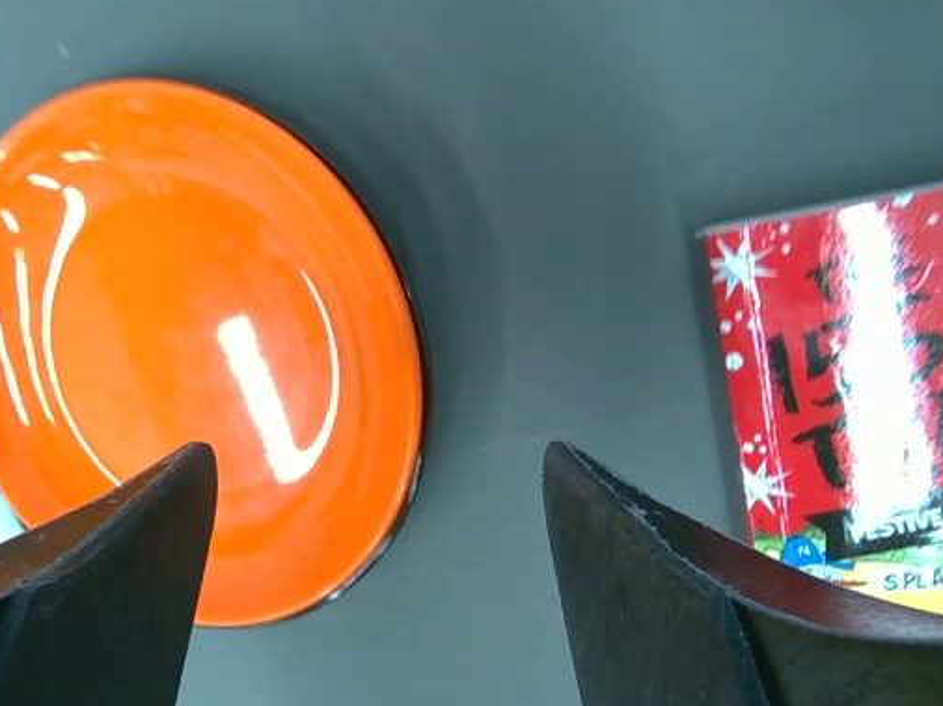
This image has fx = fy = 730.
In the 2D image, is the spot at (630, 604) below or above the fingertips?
Below.
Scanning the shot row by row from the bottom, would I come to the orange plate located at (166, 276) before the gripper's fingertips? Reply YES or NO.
NO.
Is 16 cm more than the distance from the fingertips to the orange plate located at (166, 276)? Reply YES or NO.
YES.
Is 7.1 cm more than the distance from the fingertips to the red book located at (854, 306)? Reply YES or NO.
NO.
